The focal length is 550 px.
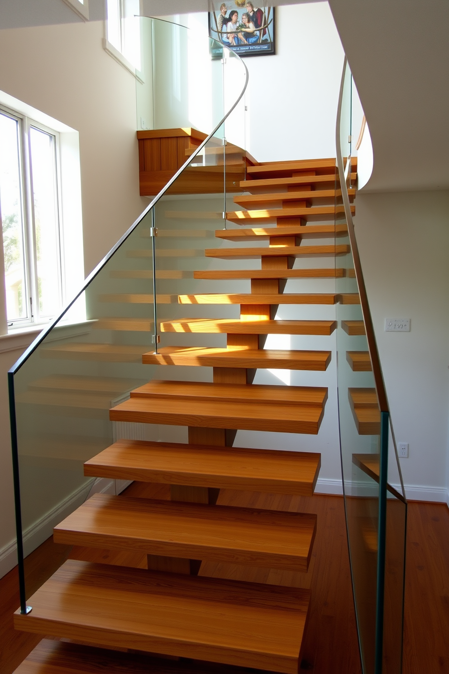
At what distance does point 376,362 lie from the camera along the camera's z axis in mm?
1588

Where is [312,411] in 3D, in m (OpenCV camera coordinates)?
(0.42, 0.36, 2.62)

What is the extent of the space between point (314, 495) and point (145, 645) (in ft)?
10.6

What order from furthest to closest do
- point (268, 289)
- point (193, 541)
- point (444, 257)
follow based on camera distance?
1. point (444, 257)
2. point (268, 289)
3. point (193, 541)

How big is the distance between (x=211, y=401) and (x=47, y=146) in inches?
89.3

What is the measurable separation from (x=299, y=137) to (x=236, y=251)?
99.5 inches

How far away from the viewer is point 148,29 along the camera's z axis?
479 cm

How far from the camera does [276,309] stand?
354 centimetres

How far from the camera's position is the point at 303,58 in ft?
18.1

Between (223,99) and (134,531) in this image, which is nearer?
(134,531)

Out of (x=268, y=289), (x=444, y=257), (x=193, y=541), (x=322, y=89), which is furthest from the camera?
(x=322, y=89)

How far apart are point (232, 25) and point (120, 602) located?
197 inches

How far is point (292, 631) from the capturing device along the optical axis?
1944 mm

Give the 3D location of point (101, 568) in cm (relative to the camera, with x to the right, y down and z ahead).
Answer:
(-53, 100, 238)

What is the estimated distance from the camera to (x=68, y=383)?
242 cm

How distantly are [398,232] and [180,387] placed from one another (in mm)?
2608

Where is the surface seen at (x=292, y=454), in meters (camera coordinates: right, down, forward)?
(0.32, 0.55, 2.59)

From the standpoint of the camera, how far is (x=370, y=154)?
11.4 ft

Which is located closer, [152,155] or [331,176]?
[331,176]

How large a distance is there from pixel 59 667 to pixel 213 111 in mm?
4167

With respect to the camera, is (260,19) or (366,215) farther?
(260,19)

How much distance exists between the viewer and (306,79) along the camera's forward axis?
552 centimetres

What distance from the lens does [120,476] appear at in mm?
2479
